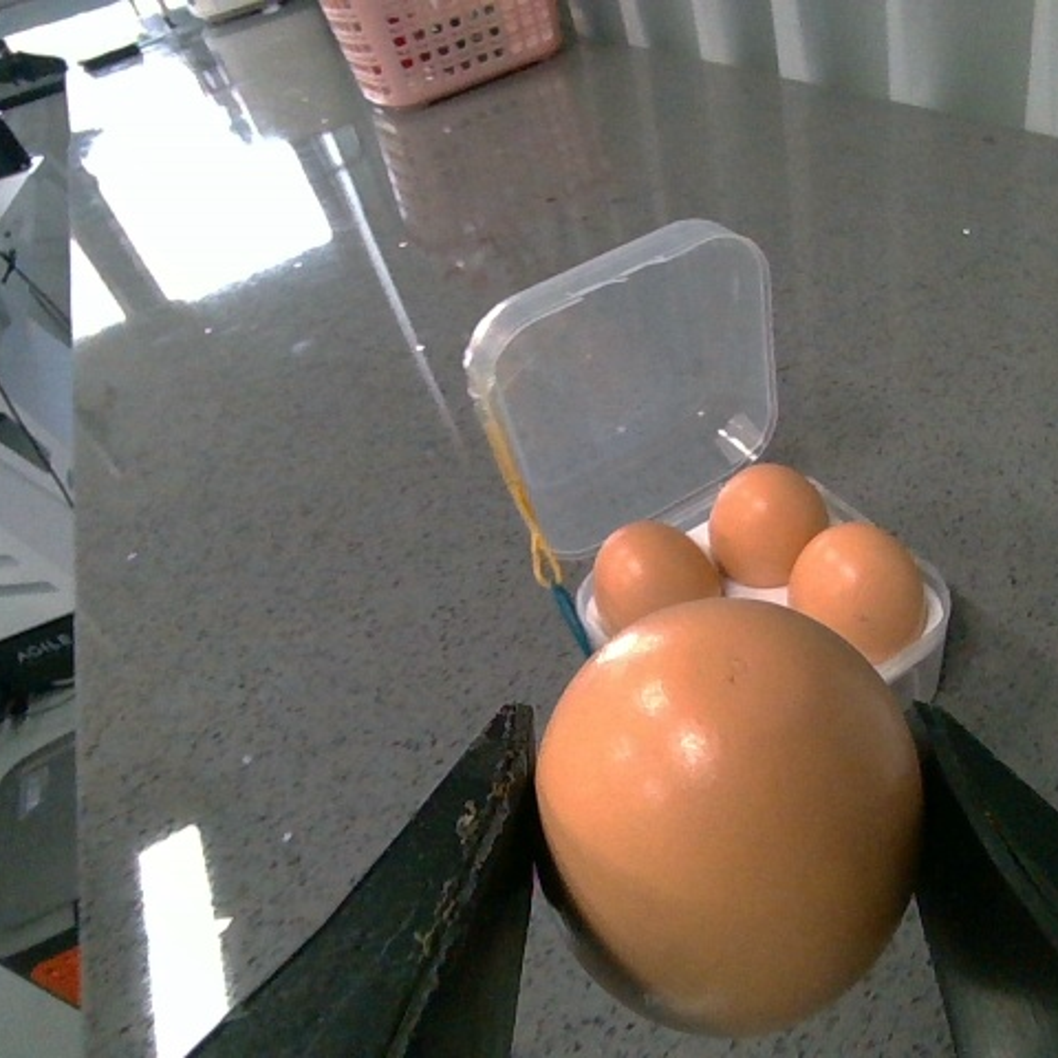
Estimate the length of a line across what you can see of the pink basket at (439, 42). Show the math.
Physical size ~ 24.4 cm
Opposite edges: (344, 54), (554, 54)
Apparent size = 554 - 344 = 210 px
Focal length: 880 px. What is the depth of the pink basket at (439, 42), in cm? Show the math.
Depth = focal length * physical size / apparent size = 880 * 24.4 / 210 = 102.2 cm
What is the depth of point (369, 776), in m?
0.310
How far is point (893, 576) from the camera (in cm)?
25.4
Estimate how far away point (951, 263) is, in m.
0.488
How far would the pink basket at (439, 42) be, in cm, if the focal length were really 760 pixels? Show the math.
Depth = focal length * physical size / apparent size = 760 * 24.4 / 210 = 88.3 cm
